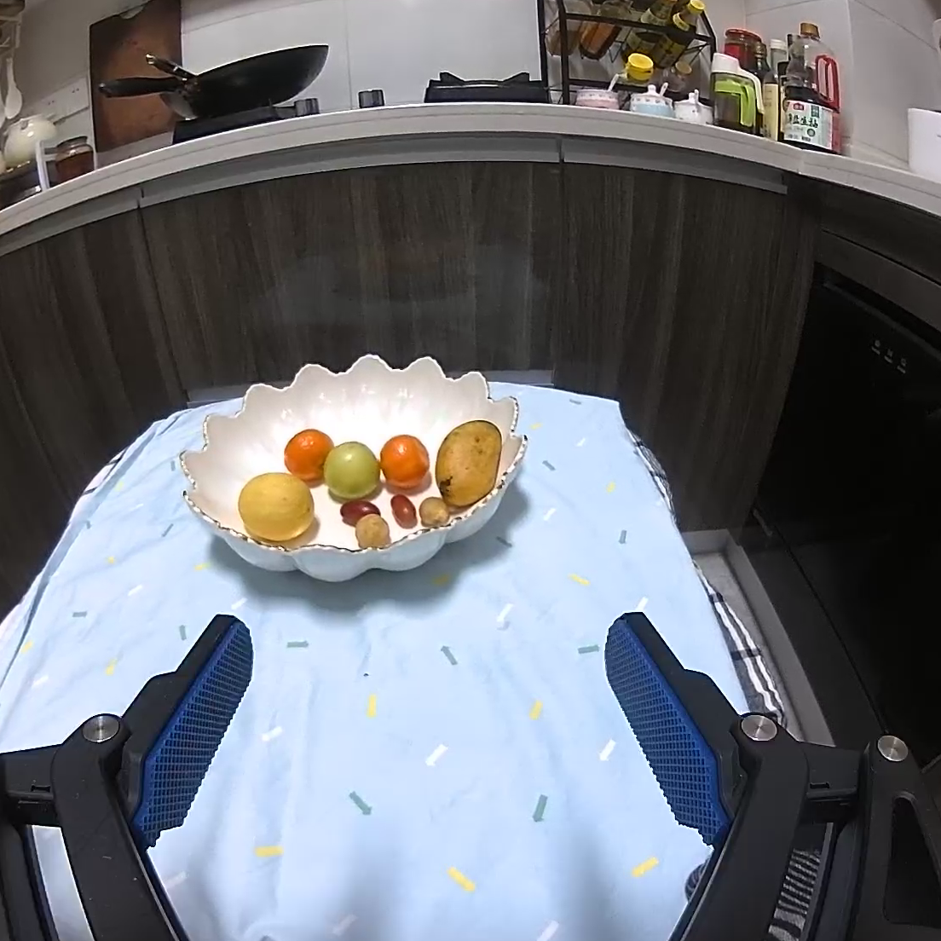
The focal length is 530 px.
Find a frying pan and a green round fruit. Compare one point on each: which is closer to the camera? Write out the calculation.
Frying pan: pixel (266, 78), depth ≈ 67.5 cm
Green round fruit: pixel (351, 467), depth ≈ 42.5 cm
Comparison: 42.5 < 67.5
Closer to the camera: green round fruit
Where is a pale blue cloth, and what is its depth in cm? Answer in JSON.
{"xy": [545, 813], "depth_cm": 22.3}
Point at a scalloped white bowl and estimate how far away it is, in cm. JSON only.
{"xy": [375, 401], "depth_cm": 52.5}
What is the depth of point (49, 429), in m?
0.814
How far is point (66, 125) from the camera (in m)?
0.890
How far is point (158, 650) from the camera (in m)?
0.321
